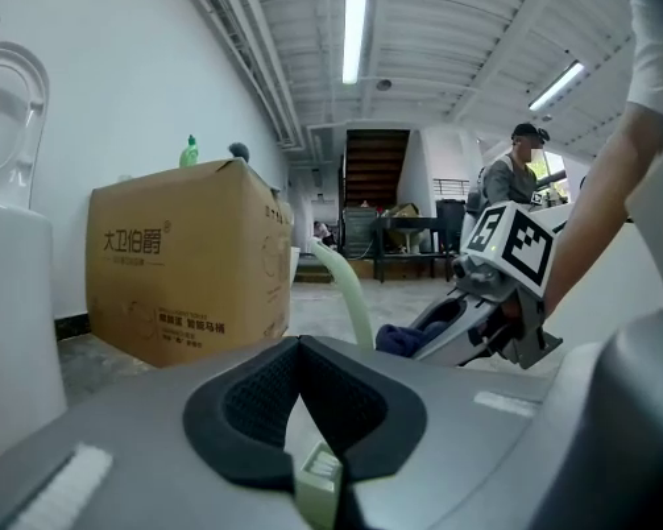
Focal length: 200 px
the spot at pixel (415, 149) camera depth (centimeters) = 333.5
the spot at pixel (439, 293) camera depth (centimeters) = 186.6
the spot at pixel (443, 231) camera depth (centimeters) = 268.2
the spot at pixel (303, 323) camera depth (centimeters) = 108.7
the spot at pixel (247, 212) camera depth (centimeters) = 48.6
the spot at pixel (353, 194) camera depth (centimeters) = 466.5
